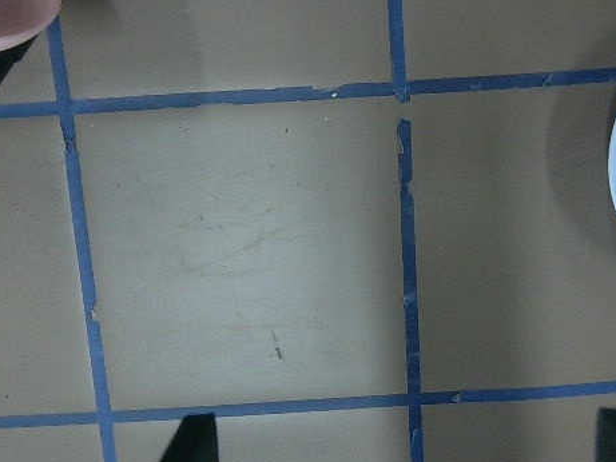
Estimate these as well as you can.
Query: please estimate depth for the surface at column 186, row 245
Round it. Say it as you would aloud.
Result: eighteen inches
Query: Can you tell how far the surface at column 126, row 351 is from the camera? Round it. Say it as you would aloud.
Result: nineteen inches
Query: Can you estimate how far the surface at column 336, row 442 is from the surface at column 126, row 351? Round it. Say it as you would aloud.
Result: seven inches
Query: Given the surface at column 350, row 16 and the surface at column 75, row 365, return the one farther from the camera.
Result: the surface at column 75, row 365
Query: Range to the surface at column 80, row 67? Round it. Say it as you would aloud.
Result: eighteen inches
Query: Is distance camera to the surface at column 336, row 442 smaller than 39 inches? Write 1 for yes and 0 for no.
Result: 1
